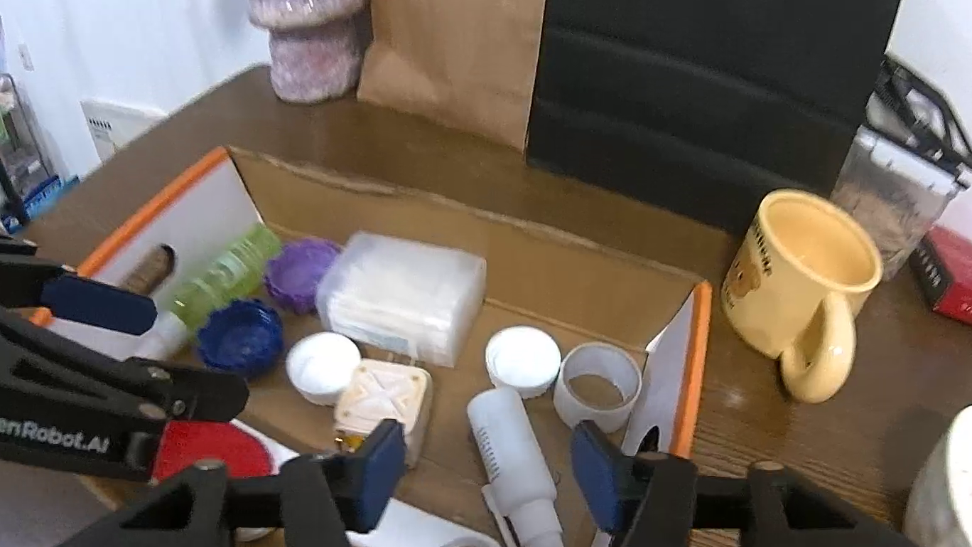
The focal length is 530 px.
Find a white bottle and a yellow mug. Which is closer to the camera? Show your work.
White bottle: pixel (521, 481), depth: about 23.0 cm
Yellow mug: pixel (801, 308), depth: about 27.9 cm
Comparison: 23.0 < 27.9
Closer to the camera: white bottle
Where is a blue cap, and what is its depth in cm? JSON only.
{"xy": [241, 337], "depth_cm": 29.3}
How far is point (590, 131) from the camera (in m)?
0.411
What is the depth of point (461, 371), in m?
0.301
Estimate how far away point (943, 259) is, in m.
0.349
